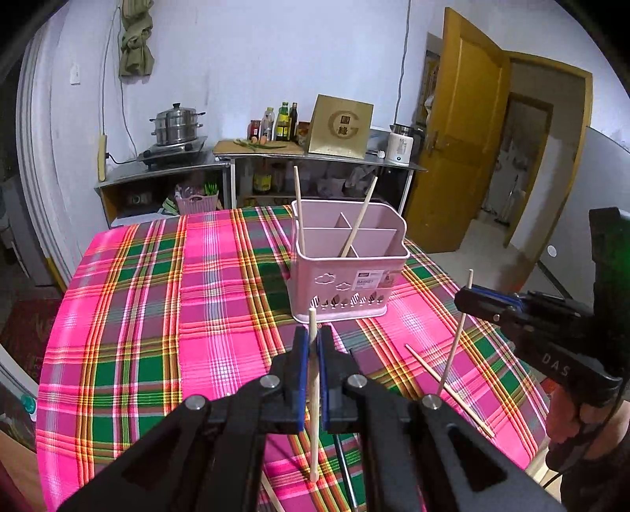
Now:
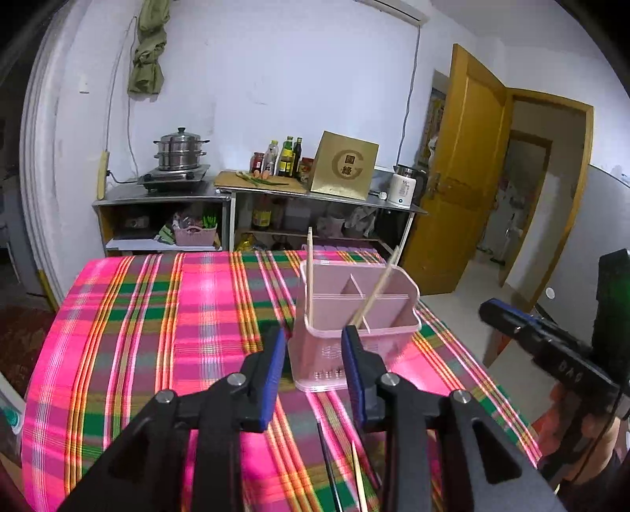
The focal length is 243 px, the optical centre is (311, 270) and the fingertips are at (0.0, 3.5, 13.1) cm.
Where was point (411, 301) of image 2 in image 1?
[399, 234]
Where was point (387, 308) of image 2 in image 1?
[376, 240]
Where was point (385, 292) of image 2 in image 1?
[374, 227]
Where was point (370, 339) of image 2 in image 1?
[361, 266]
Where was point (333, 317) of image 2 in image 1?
[324, 246]
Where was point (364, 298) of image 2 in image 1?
[352, 229]
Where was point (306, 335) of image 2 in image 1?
[299, 263]
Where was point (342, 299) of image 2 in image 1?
[332, 230]
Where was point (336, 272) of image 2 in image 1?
[325, 209]
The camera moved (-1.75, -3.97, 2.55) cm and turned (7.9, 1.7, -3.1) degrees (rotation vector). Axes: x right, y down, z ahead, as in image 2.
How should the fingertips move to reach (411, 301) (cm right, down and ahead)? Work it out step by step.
Match in image 1: (399, 234)
Lens distortion: too large to triangulate
Depth ≈ 29.6 cm
Right of the camera ≈ 13.0 cm
Down from the camera ≈ 4.1 cm
Offset = (right, down, depth) - fingertips = (13.0, 4.1, 29.6) - (0.0, 3.5, 13.1) = (13.0, 0.6, 16.5) cm
Is that point where the fingertips would close? no
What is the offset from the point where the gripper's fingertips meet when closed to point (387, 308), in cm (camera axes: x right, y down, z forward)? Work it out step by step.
Match in image 1: (376, 240)
Lens distortion: too large to triangulate
Depth ≈ 30.1 cm
Right of the camera ≈ 9.8 cm
Down from the camera ≈ 5.0 cm
Offset = (right, down, depth) - fingertips = (9.8, 5.0, 30.1) - (0.0, 3.5, 13.1) = (9.8, 1.5, 17.0) cm
Is that point where the fingertips would close? no
